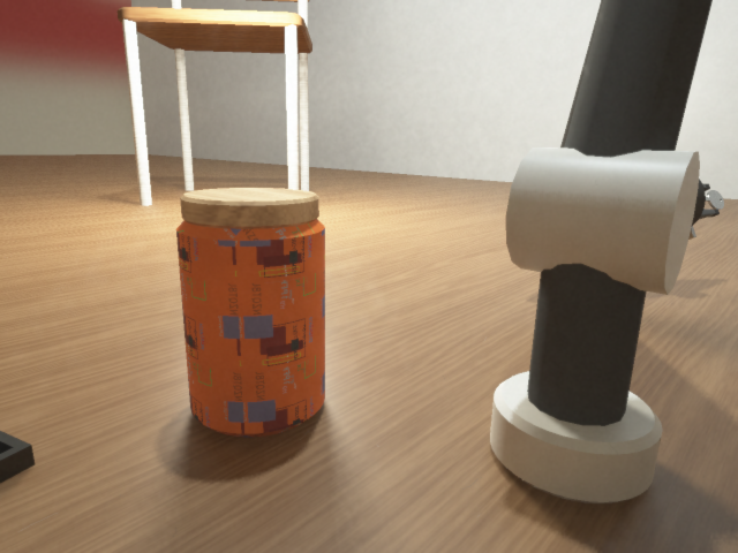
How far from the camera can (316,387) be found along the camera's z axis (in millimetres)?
316

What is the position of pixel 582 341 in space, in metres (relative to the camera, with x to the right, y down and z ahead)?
(0.106, 0.032, 0.249)

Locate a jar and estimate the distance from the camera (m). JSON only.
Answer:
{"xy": [253, 308], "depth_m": 0.276}

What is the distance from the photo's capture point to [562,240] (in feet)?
0.783

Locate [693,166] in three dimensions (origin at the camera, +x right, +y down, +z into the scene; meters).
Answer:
(0.146, -0.049, 0.226)

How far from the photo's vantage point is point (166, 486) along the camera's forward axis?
25.9 cm

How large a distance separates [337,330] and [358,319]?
0.115 ft

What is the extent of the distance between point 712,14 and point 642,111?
6.514ft

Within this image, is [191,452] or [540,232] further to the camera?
[191,452]

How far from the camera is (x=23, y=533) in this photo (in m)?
0.226

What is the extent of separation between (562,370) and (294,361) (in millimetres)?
147

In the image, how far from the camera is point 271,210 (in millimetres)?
269

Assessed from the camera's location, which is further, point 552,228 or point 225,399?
point 225,399

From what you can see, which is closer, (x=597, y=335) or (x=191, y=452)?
(x=597, y=335)

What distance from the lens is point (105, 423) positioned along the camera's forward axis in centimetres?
31.4

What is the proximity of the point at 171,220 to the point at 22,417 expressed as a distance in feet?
2.633

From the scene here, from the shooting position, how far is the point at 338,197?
1555 millimetres

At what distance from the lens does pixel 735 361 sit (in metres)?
0.426
